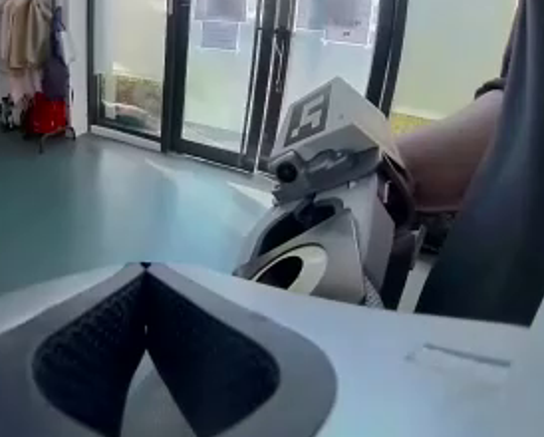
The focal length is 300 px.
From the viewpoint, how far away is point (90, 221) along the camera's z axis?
5.264 ft

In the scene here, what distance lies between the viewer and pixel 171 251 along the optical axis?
162.8cm

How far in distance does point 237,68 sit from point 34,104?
1852 mm

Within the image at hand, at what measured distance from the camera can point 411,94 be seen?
2.098 m

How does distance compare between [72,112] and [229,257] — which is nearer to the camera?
[229,257]

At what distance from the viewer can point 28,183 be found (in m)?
1.674

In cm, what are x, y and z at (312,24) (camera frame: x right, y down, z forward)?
(38.2, -131.3, 193.7)

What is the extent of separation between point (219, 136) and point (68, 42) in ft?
5.050

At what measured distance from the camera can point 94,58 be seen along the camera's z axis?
224.7cm

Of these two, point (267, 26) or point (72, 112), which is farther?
point (72, 112)

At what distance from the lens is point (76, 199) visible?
1716mm

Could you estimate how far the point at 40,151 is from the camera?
2065 mm

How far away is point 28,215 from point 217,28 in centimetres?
194.4

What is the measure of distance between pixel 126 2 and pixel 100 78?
821mm

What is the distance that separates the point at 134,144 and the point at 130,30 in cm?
109.6

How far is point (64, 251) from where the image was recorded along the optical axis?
53.74 inches

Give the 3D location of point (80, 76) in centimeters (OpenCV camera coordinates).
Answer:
(-175.3, -129.7, 220.6)

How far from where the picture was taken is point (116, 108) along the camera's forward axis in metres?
2.515

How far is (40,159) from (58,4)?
1410 mm

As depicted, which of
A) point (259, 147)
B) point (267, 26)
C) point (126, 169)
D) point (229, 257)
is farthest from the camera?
point (259, 147)

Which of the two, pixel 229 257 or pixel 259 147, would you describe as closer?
pixel 229 257

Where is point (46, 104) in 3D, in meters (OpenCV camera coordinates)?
(-1.904, -0.914, 1.957)

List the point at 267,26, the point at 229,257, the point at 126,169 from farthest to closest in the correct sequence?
the point at 126,169
the point at 267,26
the point at 229,257
